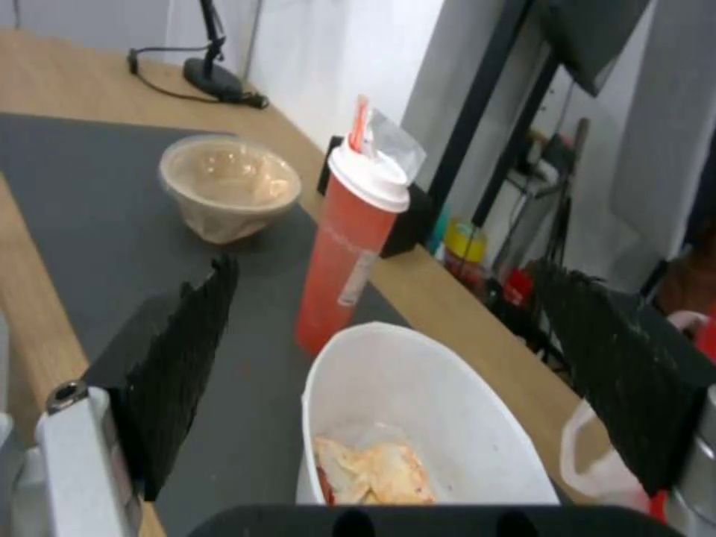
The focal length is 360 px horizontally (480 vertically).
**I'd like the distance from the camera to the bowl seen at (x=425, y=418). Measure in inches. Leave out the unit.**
15.2

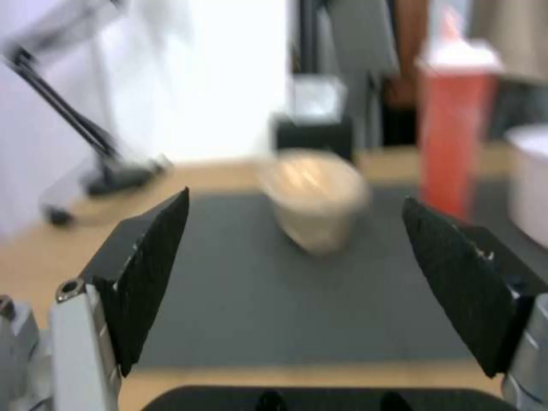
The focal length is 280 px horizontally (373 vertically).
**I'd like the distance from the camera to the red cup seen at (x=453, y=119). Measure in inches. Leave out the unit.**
14.0

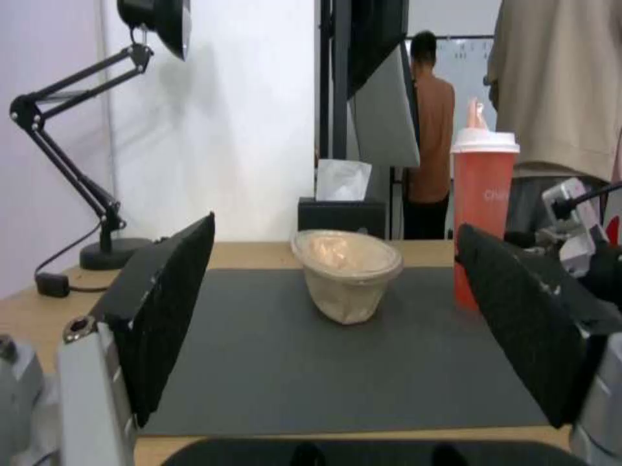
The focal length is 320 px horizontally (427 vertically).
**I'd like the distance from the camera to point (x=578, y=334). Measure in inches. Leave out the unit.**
3.1

